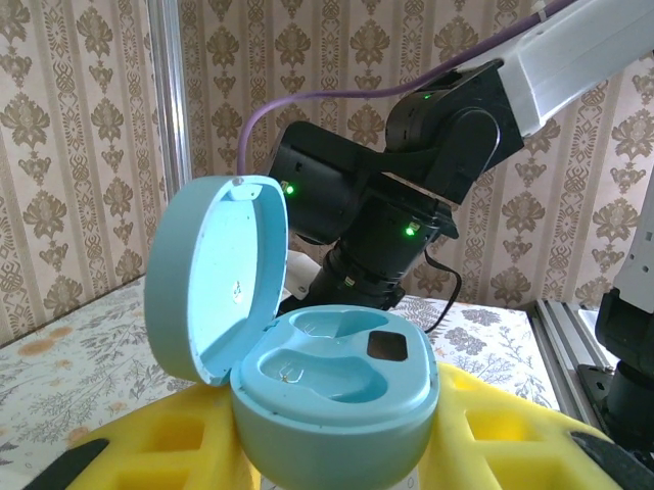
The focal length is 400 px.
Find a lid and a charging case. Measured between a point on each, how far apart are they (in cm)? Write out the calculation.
Lid: pixel (217, 264), depth ≈ 8.3 cm
Charging case: pixel (334, 383), depth ≈ 7.3 cm
Offset across the image ≈ 3.2 cm
Depth offset = 8.3 - 7.3 = 1.0 cm
Total distance = √(offset across the image² + depth offset²) = √(3.2² + 1.0²) = 3.4 cm
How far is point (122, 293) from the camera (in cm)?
70.3
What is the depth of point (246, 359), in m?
0.075
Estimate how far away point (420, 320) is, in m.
0.633
